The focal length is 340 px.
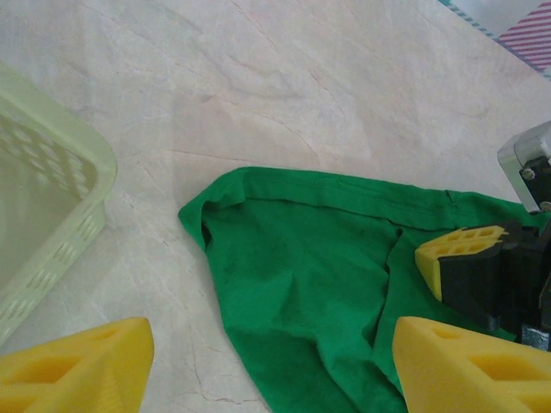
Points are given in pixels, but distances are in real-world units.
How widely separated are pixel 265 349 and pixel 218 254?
0.224 ft

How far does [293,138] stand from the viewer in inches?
10.76

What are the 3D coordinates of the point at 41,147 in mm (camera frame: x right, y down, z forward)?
(-104, -27, 152)

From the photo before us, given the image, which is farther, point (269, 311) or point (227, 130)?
point (227, 130)

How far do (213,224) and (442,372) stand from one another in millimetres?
164

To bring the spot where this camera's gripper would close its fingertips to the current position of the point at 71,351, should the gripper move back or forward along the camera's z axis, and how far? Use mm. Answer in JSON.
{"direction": "back", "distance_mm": 22}

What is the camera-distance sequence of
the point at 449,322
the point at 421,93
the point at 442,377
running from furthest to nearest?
the point at 421,93 → the point at 449,322 → the point at 442,377

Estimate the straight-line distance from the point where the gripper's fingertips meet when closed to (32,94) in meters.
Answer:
0.129

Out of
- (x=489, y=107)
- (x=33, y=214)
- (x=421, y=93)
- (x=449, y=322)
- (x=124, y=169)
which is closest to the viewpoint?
(x=33, y=214)

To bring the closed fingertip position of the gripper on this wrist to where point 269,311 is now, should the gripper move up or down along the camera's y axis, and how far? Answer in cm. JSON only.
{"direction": "down", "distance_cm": 2.8}

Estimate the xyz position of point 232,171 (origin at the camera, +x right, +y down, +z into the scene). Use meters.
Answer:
(-0.026, -0.024, 0.226)

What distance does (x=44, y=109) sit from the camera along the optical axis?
0.428 ft

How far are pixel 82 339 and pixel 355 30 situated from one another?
0.359 meters

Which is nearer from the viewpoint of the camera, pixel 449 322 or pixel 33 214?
pixel 33 214

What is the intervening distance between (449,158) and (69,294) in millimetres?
341

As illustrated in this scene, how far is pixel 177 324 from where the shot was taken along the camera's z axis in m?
0.204

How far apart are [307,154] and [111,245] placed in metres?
0.159

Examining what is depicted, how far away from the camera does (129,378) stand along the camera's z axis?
0.080 m

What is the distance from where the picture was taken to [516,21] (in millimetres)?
427

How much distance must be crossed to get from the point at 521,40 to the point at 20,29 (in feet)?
1.828

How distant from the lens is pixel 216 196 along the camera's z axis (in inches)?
8.44

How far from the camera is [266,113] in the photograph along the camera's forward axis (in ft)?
0.889

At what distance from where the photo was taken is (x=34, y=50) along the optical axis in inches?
8.60

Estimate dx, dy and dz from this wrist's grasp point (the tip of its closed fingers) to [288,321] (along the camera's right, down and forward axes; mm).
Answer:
(11, 36, 119)

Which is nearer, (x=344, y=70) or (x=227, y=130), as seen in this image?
(x=227, y=130)

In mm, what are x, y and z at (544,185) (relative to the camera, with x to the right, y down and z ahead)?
(138, -11, 168)

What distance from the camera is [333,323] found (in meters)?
0.216
